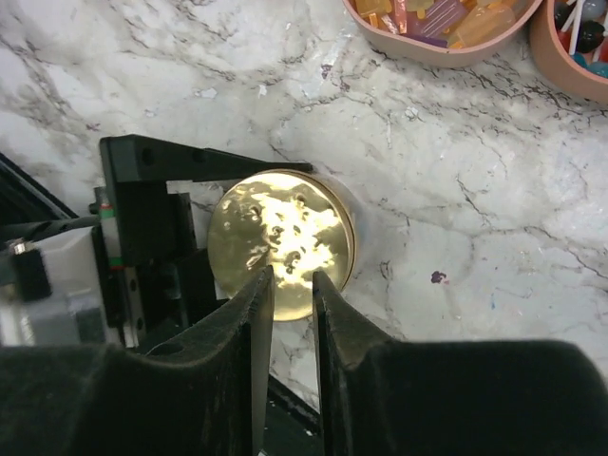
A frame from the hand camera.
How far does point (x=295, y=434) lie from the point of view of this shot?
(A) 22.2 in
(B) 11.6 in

B

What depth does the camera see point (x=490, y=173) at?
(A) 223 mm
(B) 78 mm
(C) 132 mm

A

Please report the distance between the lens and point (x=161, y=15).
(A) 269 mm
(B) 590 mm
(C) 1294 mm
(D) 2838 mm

A

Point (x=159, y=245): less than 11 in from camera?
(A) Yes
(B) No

A

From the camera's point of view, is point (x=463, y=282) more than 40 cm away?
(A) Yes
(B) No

B

